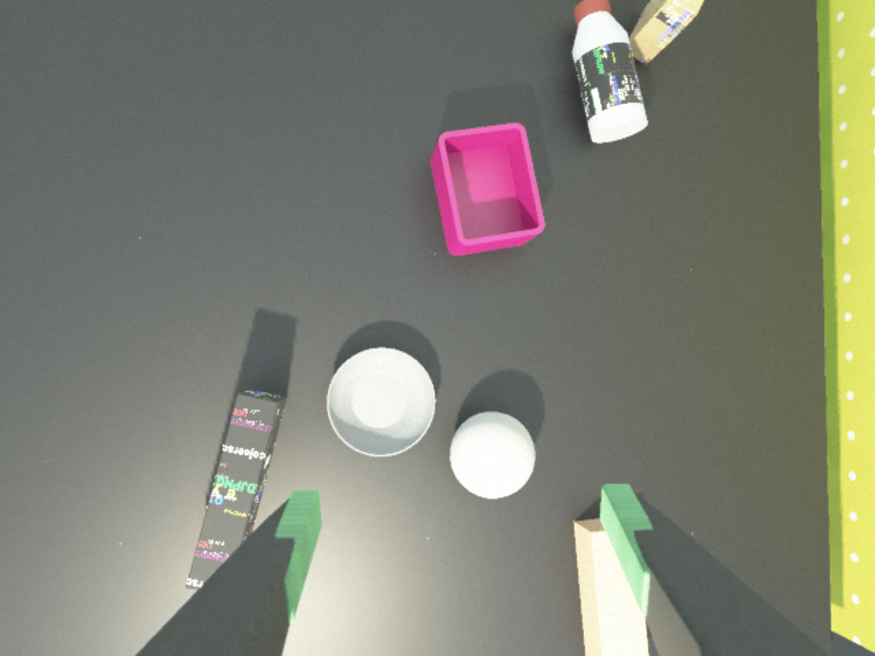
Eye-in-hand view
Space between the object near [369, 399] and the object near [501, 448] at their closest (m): 0.021 m
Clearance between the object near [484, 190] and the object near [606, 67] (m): 0.068 m
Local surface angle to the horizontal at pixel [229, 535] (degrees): 0 degrees
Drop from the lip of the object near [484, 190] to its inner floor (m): 0.039 m
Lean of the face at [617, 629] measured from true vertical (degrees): 90 degrees
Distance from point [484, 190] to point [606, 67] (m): 0.142 m
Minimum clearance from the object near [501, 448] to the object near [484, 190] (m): 0.132 m
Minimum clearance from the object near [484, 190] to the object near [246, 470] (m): 0.181 m
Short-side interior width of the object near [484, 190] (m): 0.064 m
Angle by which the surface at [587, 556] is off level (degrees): 89 degrees
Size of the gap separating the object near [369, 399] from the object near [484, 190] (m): 0.096 m
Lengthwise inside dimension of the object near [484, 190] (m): 0.083 m
